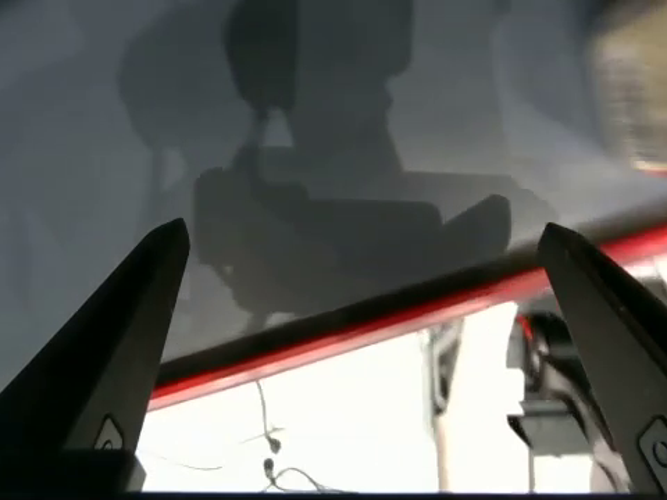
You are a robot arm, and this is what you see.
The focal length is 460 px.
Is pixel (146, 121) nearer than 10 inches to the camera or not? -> Yes
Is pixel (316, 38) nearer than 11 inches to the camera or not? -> Yes
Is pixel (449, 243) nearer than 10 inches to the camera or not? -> Yes
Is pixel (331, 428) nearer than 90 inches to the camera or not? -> Yes
